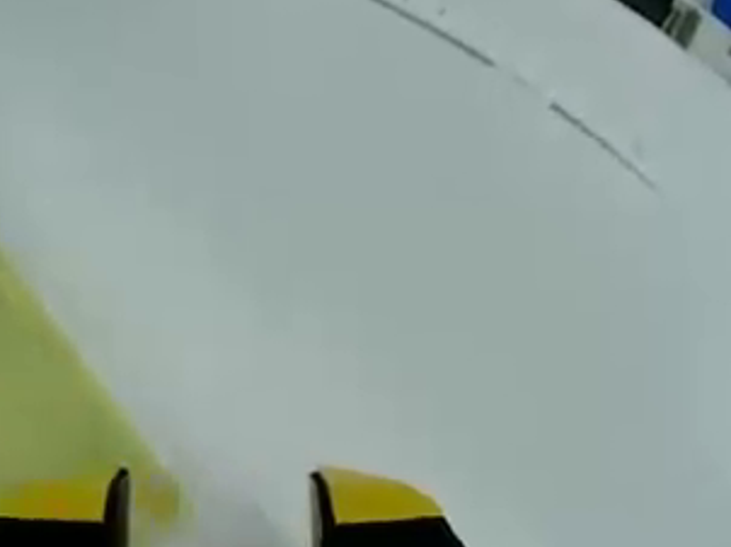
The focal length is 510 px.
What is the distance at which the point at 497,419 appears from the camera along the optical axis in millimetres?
180

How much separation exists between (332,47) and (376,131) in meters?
0.09

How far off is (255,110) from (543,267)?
16.1 cm

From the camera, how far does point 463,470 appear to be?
164 mm

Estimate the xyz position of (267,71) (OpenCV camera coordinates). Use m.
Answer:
(-0.052, -0.115, 0.273)

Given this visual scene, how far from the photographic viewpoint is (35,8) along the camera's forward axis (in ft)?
0.86

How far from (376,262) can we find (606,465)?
0.421ft

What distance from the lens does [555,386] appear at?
0.20 meters

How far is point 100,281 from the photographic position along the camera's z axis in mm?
163

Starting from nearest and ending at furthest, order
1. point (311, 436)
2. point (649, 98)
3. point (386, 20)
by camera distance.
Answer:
point (311, 436) → point (386, 20) → point (649, 98)

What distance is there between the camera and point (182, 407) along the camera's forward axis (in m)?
0.15

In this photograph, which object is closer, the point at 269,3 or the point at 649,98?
the point at 269,3

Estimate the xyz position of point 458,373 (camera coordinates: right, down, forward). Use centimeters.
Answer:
(3.6, 3.7, 18.7)

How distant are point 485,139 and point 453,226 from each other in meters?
0.09

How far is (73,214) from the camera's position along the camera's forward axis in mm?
175

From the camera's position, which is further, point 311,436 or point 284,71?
point 284,71

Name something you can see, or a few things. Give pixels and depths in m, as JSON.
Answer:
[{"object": "white table", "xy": [470, 226], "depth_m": 0.238}]

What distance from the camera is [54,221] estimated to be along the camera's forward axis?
171mm
